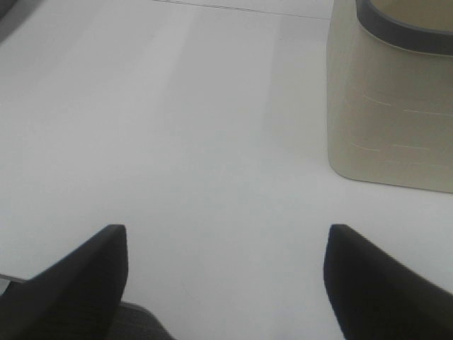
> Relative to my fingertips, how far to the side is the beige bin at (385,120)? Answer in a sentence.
It comes to 6.1 inches to the right.
